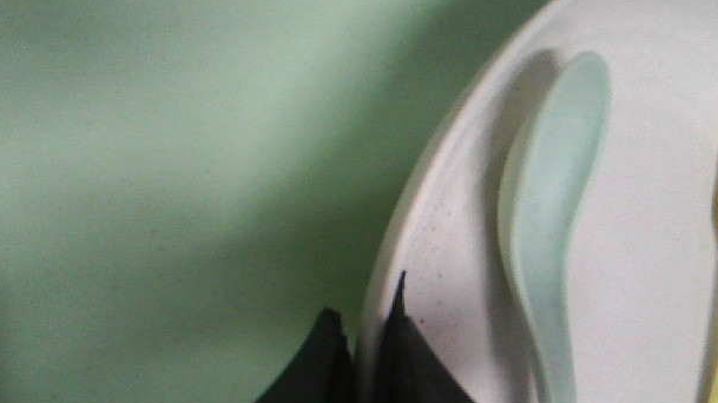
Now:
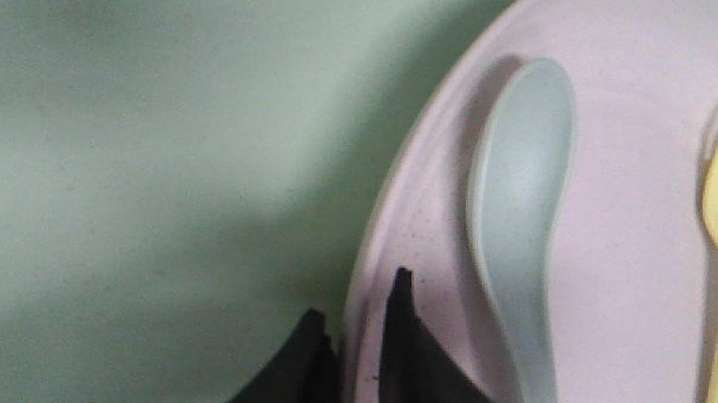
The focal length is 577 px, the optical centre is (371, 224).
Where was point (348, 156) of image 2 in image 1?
[383, 184]
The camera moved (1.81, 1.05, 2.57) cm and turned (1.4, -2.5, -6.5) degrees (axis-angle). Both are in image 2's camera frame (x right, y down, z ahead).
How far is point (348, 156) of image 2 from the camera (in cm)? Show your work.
In image 1: (383, 184)
Lens distortion: small
Corrected for the turn = (383, 184) rotated by (-1.4, 2.5, 6.5) degrees = (412, 201)
Parallax in x = 412 - 348 = 64 px
Pixels from centre = 412 - 371 = 41 px
Depth = (focal length * move right - pixels from centre * move ahead) / parallax = (577 * 1.81 - 41 * 2.57) / 64 = (1044.37 - 105.37) / 64 = 939 / 64 = 14.7 cm
